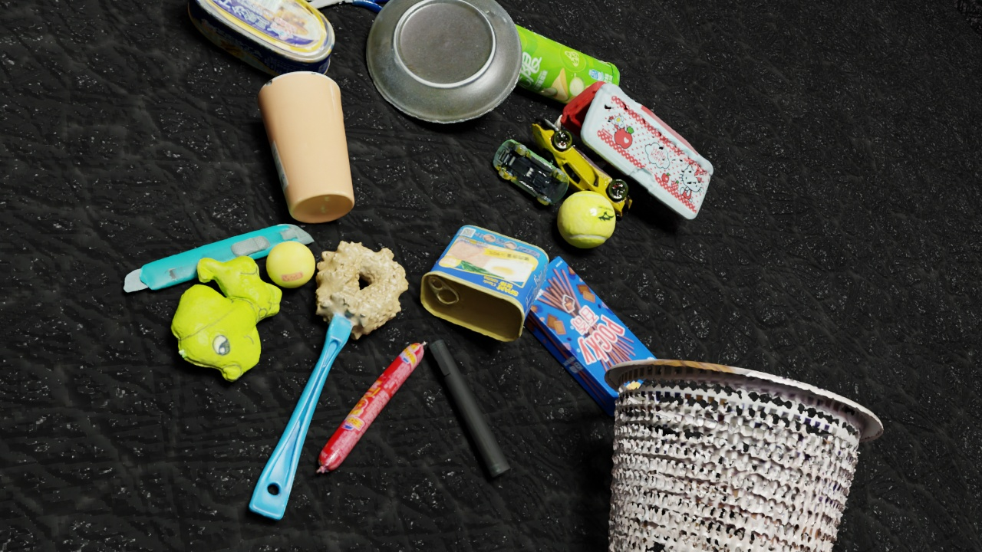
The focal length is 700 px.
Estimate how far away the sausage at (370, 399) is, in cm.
58.7
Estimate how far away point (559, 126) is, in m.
0.899
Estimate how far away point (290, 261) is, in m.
0.581
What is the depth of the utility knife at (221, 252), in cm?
59.1
